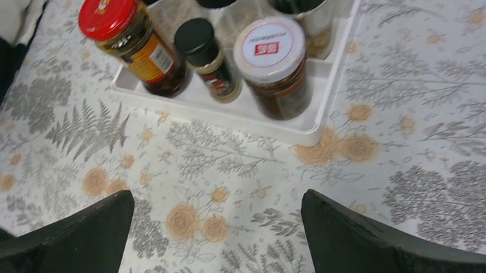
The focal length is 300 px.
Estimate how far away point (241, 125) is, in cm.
32.9
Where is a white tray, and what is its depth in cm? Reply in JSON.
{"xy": [187, 109], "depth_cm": 34.2}
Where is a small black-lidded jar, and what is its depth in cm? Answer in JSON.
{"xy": [195, 40], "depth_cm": 27.0}
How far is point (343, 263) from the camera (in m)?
0.099
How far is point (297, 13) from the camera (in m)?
0.261
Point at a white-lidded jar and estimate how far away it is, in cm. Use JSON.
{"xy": [269, 45], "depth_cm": 25.2}
